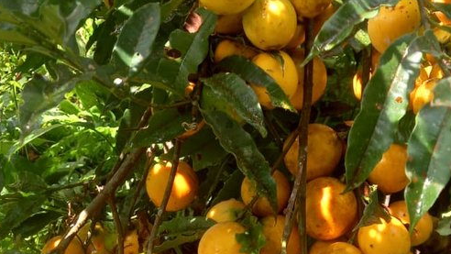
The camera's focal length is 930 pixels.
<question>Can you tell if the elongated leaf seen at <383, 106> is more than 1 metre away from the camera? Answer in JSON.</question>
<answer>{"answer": false}</answer>
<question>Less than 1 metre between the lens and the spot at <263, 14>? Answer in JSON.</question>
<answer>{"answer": true}</answer>
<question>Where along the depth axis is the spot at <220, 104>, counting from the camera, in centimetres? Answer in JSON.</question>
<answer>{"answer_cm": 64.3}</answer>
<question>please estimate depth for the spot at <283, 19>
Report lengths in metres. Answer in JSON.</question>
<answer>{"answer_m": 0.660}</answer>
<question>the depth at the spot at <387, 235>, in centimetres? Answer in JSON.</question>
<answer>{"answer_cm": 65.5}</answer>
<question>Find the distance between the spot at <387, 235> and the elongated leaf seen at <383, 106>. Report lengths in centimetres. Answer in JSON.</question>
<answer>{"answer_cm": 11.1}</answer>
